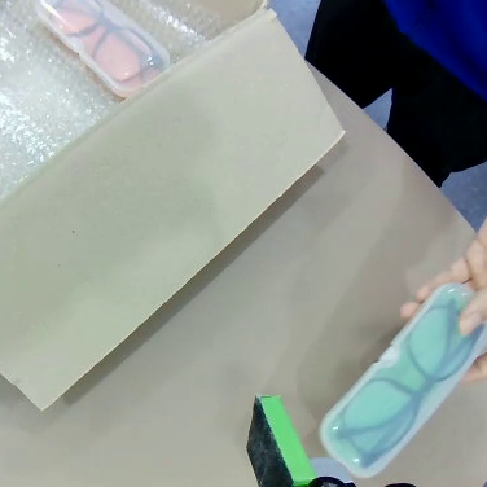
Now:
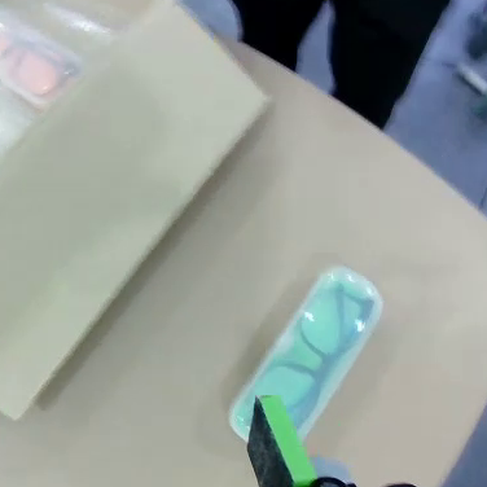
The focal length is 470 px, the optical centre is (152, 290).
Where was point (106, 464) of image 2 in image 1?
[122, 468]
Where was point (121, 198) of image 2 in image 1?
[194, 201]
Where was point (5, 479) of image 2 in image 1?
[12, 467]
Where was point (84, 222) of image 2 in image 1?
[154, 217]
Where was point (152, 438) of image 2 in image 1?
[174, 449]
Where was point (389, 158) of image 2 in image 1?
[443, 214]
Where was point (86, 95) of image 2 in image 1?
[180, 89]
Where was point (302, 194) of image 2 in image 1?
[360, 233]
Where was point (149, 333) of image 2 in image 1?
[191, 343]
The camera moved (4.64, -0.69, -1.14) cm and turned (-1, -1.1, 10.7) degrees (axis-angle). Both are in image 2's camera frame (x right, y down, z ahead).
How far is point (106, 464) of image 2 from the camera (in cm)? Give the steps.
In image 1: (122, 468)
Lens distortion: too large to triangulate
Depth by eye ≈ 36.2 cm
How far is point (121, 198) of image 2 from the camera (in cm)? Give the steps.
In image 1: (194, 201)
Lens distortion: small
Without the rotation = (194, 201) rotated by (1, 1.1, -10.7) degrees = (185, 185)
Shift in x = 185 − 121 = 64 px
Pixels from centre = 185 − 152 = 33 px
Depth = (focal length × move right − pixels from centre × move ahead) ÷ shift = (470 × 4.64 − 33 × (-1.14)) ÷ 64 = (2180.8 − (-37.62)) ÷ 64 = 2218.42 ÷ 64 = 34.7 cm
